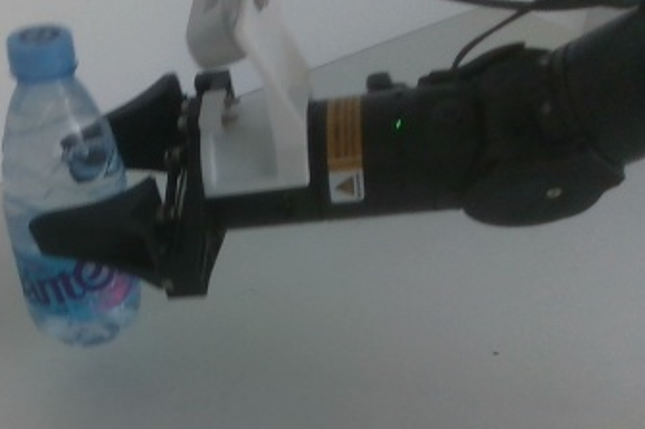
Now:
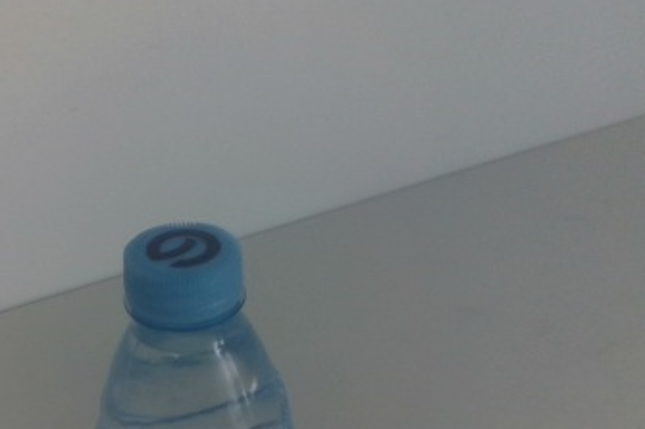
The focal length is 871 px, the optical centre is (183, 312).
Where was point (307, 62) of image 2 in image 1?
out of view
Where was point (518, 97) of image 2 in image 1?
[327, 11]
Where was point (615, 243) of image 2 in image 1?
hidden
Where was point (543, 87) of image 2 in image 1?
[347, 1]
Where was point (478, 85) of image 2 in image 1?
[293, 4]
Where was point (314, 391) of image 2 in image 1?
hidden
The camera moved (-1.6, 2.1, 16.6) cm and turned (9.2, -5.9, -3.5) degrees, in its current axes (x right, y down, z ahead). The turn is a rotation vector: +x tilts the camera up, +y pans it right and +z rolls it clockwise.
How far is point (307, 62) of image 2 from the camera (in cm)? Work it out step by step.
Same point in image 1: out of view, so can't triangulate
Depth by eye: about 51.5 cm
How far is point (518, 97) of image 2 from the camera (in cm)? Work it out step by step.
Same point in image 1: (327, 11)
Lens distortion: small
With the camera's turn undone = (327, 11) rotated by (-9.2, 5.9, 3.5) degrees = (427, 167)
Disparity in x = 427 - 518 = -91 px
Pixels from centre = 427 - 183 = 244 px
Depth = (focal length * move right - pixels from centre * move ahead) / disparity = (871 * (-1.6) - 244 * 16.6) / (-91) = (-1393.6 - 4050.4) / (-91) = -5444 / (-91) = 59.8 cm
